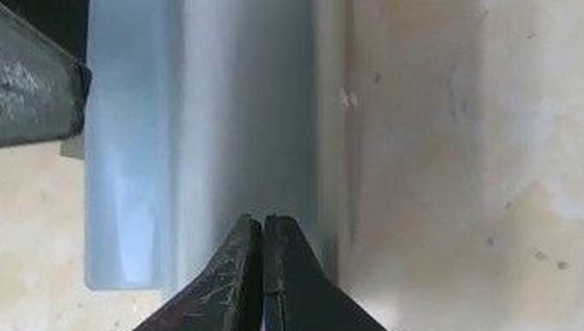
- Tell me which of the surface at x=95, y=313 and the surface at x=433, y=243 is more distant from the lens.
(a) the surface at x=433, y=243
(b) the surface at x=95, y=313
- b
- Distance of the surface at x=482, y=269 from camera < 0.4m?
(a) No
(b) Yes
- b
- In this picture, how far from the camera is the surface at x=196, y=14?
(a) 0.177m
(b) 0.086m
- a
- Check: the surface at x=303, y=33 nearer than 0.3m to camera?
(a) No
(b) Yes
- b
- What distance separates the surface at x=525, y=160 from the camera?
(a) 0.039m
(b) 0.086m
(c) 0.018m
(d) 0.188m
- d
